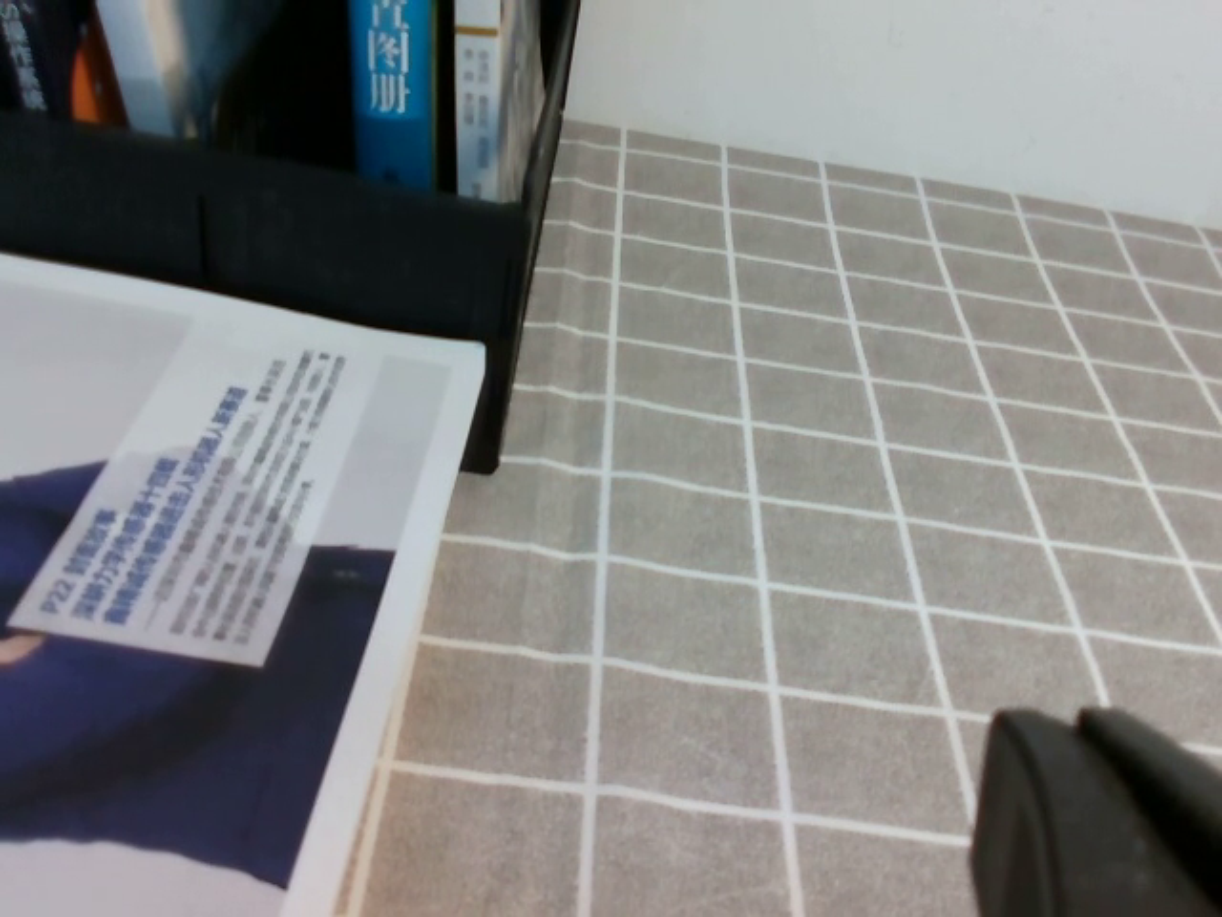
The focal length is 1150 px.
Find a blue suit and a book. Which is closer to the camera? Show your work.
Blue suit: pixel (193, 759), depth ≈ 22.1 cm
Book: pixel (392, 29), depth ≈ 32.4 cm
Depths: 22.1 < 32.4
Closer to the camera: blue suit
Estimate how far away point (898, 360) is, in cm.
46.0
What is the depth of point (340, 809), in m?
0.218
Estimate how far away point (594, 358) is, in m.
0.424
